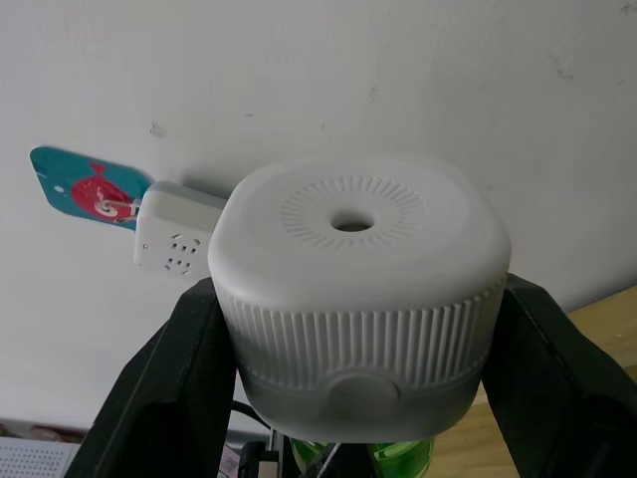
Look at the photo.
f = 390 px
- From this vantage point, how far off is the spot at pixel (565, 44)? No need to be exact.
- 177mm
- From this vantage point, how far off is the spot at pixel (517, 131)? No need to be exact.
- 218mm
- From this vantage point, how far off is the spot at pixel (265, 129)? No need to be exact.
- 239mm
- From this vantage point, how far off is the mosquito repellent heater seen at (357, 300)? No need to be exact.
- 62mm
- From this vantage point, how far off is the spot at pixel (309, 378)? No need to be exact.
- 70mm
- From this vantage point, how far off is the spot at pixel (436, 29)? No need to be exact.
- 180mm
